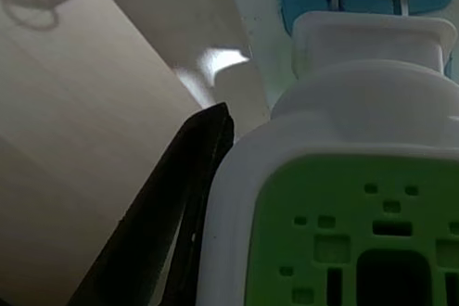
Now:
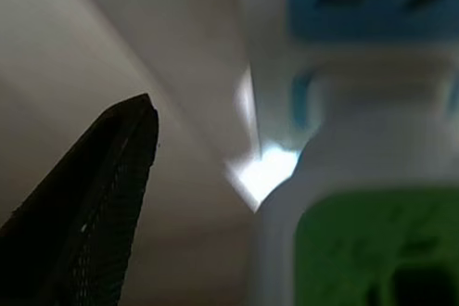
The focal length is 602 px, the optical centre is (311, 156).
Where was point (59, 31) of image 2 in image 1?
[38, 45]
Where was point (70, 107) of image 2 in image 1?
[57, 124]
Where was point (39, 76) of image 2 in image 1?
[21, 94]
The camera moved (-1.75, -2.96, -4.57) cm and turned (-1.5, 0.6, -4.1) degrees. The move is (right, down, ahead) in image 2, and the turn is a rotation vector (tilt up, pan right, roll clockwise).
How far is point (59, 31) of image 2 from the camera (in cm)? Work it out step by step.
Match in image 1: (38, 45)
Lens distortion: small
Corrected for the turn = (38, 45) rotated by (1.5, -0.6, 4.1) degrees = (38, 8)
Shift in y = 8 - 31 = -23 px
Pixels from centre = 8 - 156 = -148 px
Depth = (focal length * move down - pixels from centre * move ahead) / shift = (602 * (-2.96) - (-148) * (-4.57)) / (-23) = (-1781.92 - 676.36) / (-23) = -2458.28 / (-23) = 106.9 cm
